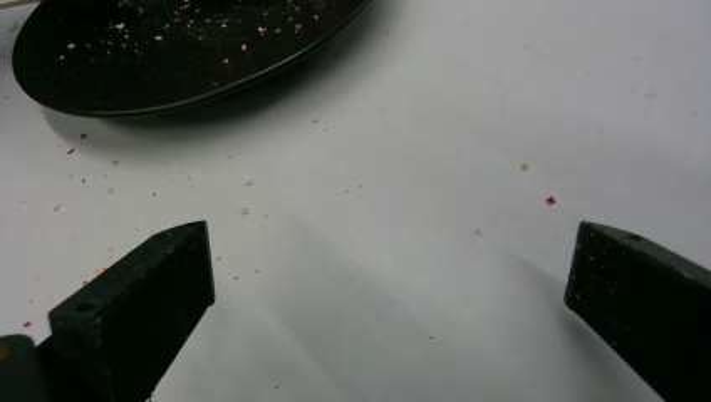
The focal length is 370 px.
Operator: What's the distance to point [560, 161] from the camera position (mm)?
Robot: roughly 127 millimeters
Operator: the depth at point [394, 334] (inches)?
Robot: roughly 4.1 inches
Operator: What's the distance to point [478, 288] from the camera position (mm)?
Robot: roughly 108 millimeters
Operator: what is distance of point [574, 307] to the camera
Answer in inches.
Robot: roughly 3.7 inches
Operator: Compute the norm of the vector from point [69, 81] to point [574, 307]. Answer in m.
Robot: roughly 0.228 meters
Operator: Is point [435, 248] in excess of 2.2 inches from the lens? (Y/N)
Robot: Y
